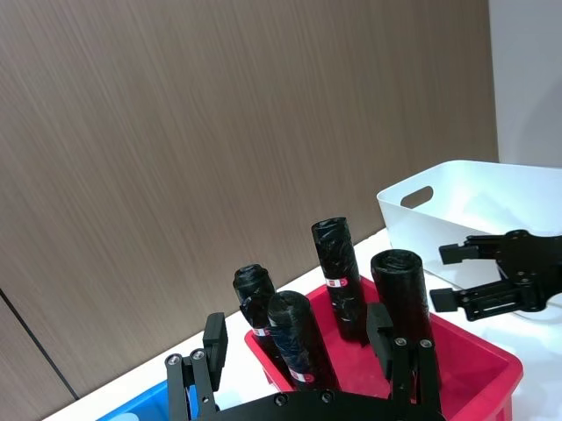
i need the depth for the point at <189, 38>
49.3 cm.
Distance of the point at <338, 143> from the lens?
64.0 cm.
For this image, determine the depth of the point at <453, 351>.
34.8 cm.
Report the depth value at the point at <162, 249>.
53.0 cm.
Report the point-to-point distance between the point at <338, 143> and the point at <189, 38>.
30.6 cm.
